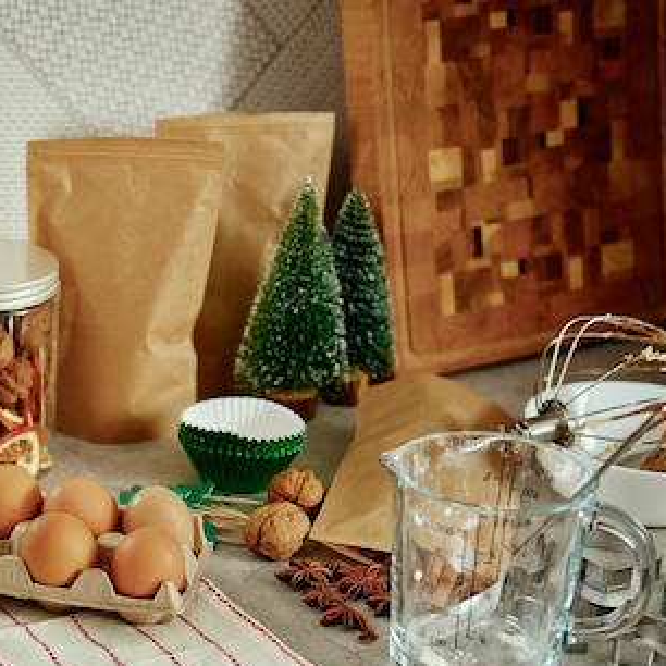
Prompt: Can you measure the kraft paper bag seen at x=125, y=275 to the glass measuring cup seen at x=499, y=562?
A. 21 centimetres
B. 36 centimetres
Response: B.

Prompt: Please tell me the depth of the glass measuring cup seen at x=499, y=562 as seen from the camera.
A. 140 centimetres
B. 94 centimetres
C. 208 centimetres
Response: A.

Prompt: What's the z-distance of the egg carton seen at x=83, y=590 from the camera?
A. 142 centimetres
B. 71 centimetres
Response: A.

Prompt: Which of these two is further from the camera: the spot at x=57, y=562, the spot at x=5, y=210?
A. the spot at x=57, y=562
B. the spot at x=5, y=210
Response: B.

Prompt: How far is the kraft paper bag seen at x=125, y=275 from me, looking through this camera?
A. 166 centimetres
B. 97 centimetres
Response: A.

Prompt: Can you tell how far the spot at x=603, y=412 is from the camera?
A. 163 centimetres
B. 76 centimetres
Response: A.

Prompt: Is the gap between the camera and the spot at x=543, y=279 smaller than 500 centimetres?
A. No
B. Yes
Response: B.

